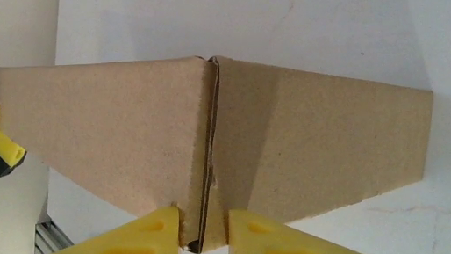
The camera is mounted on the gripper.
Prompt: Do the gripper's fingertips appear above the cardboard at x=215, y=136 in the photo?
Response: no

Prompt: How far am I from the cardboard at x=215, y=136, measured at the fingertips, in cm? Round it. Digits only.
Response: 3

